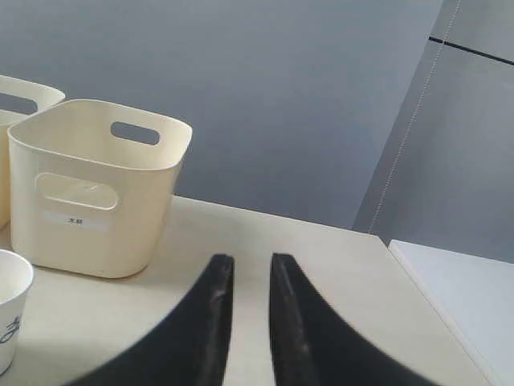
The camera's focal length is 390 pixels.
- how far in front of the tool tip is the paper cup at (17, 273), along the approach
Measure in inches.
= 7.0
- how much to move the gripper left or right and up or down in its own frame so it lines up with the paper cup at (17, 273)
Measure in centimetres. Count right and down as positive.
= [-19.2, 11.6]
